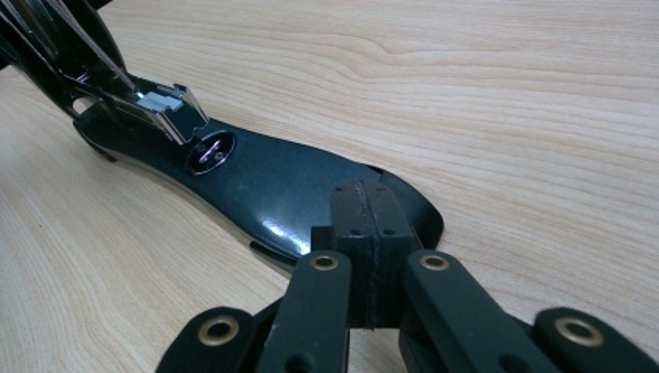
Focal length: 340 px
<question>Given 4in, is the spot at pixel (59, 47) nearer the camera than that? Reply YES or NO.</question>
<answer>NO</answer>
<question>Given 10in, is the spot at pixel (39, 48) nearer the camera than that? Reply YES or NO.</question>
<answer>YES</answer>
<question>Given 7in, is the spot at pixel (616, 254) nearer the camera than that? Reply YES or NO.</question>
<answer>YES</answer>
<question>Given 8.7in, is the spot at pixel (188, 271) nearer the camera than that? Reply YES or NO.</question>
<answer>YES</answer>
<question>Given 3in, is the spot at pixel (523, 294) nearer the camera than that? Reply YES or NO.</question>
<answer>NO</answer>
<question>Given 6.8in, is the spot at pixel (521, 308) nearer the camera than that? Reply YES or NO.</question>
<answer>YES</answer>
